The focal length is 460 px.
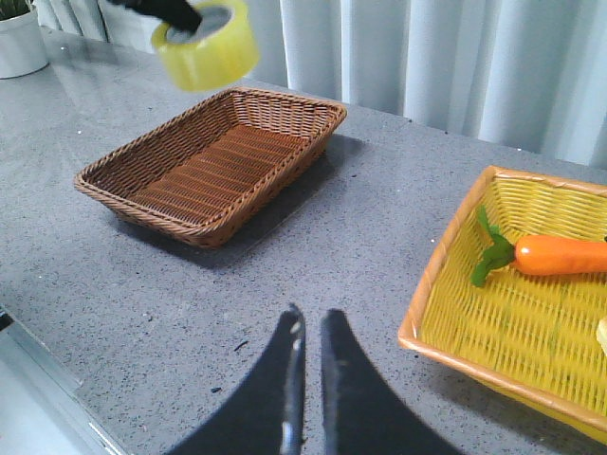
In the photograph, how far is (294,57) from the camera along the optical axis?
903mm

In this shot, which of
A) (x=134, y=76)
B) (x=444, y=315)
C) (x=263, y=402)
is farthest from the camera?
(x=134, y=76)

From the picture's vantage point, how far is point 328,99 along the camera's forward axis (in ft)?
3.041

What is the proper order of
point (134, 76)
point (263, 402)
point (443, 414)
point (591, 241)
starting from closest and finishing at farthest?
point (263, 402)
point (443, 414)
point (591, 241)
point (134, 76)

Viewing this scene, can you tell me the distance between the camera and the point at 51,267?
573 mm

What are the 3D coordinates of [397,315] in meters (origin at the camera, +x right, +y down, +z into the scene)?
(0.091, 0.098, 0.466)

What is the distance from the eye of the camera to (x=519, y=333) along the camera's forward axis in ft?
1.401

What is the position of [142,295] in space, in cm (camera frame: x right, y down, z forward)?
(-18.3, 8.6, 51.9)

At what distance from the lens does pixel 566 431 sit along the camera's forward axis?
360 millimetres

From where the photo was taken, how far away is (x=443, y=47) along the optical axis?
0.720 m

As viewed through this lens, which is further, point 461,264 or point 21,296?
point 21,296

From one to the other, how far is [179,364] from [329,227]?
24.3 cm

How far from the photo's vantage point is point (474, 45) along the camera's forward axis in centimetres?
69.8

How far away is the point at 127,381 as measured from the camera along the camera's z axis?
1.418ft

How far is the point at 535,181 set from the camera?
52.1 centimetres

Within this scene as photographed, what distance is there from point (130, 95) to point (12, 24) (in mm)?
374

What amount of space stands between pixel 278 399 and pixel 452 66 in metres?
0.751

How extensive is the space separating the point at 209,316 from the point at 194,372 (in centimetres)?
6.6

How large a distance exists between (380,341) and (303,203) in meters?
0.243

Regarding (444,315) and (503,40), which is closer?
(444,315)

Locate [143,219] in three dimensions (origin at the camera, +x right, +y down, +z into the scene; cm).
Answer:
(-18.5, 0.2, 52.7)

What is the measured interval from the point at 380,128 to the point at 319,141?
196 millimetres

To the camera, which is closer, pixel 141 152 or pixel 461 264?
pixel 461 264
